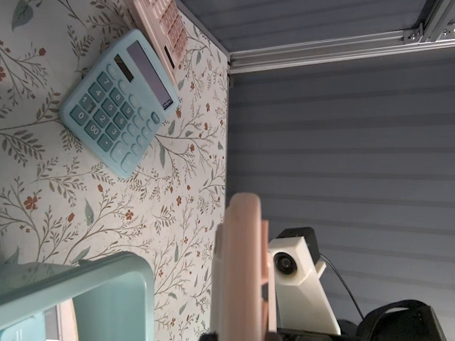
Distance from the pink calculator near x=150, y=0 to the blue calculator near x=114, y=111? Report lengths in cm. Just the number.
16.5

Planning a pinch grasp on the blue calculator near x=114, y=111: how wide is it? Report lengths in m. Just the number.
0.151

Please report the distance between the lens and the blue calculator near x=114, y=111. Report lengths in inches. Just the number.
13.7

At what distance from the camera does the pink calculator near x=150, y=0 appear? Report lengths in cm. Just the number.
39.1

